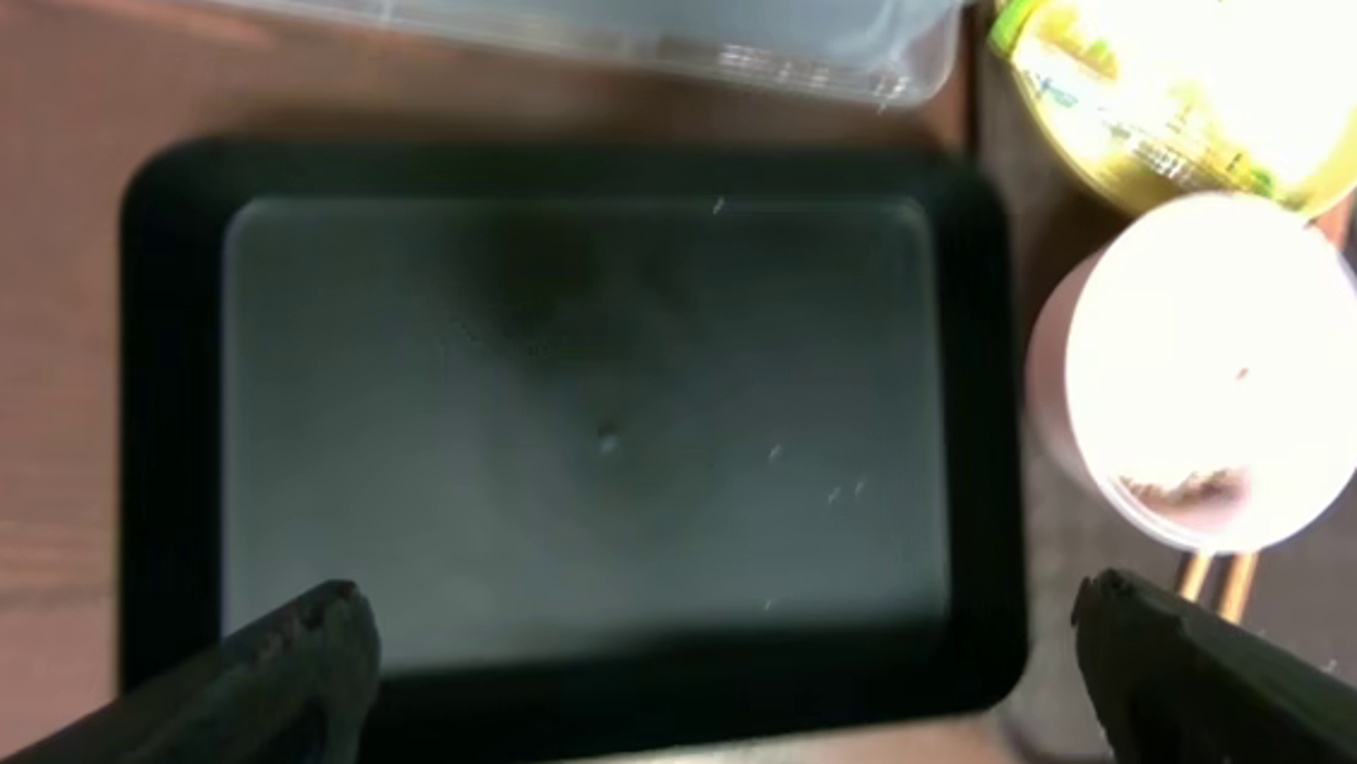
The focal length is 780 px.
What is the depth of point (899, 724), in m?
0.252
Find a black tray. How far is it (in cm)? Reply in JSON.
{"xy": [577, 390], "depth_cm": 27.0}
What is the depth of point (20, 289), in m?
0.244
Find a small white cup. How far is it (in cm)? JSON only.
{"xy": [1202, 349], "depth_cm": 29.6}
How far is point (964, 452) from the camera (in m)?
0.285
